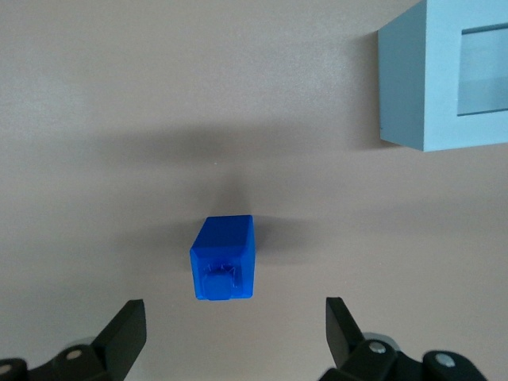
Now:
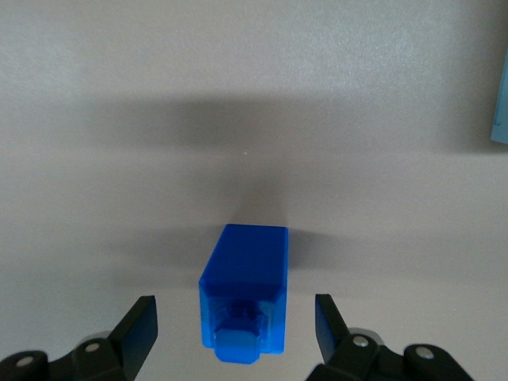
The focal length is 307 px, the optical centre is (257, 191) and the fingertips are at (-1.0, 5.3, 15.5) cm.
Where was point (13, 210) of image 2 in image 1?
[41, 225]
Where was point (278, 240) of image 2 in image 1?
[244, 223]
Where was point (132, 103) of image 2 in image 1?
[131, 135]
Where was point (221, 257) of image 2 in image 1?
[204, 236]
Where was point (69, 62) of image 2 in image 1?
[82, 110]
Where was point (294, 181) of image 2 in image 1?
[252, 180]
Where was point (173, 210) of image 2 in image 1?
[166, 211]
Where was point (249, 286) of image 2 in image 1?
[224, 249]
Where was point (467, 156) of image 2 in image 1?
[367, 152]
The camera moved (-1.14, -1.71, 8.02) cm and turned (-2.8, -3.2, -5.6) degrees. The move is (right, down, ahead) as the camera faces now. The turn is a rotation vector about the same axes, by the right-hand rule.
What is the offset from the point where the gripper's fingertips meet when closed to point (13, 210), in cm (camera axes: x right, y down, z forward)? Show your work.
Same point in image 1: (41, 225)
Lens distortion: small
Corrected for the turn = (41, 225) rotated by (2.8, 3.2, 5.6) degrees = (65, 189)
Shift in x = 65 - 13 = 52 px
Pixels from centre = 65 - 257 = -192 px
Depth = (focal length · move right - pixels from centre · move ahead) / shift = (307 · (-1.14) - (-192) · 8.02) / 52 = (-349.98 - (-1539.84)) / 52 = 1189.86 / 52 = 22.9 cm
Right of the camera ≈ -18.4 cm
Down from the camera ≈ 1.5 cm
Offset = (right, down, depth) - fingertips = (-18.4, 1.5, 22.9) - (-1.0, 5.3, 15.5) = (-17.4, -3.8, 7.4) cm
Between the fingers? no
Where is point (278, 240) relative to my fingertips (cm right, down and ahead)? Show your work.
Same point in image 1: (244, 223)
Lens distortion: small
Corrected for the turn = (244, 223) rotated by (2.8, 3.2, 5.6) degrees = (259, 207)
Shift in y = 207 - 240 = -33 px
Pixels from centre = 207 - 191 = 16 px
Depth = (focal length · move down - pixels from centre · move ahead) / shift = (307 · (-1.71) - 16 · 8.02) / (-33) = (-524.97 - 128.32) / (-33) = -653.29 / (-33) = 19.8 cm
Right of the camera = (x - centre x) · depth / focal length = (278 - 257) · 19.8 / 307 = 1.4 cm
Down from the camera = (y - centre y) · depth / focal length = (240 - 191) · 19.8 / 307 = 3.2 cm
Offset = (right, down, depth) - fingertips = (1.4, 3.2, 19.8) - (-1.0, 5.3, 15.5) = (2.4, -2.1, 4.3) cm
Between the fingers? no
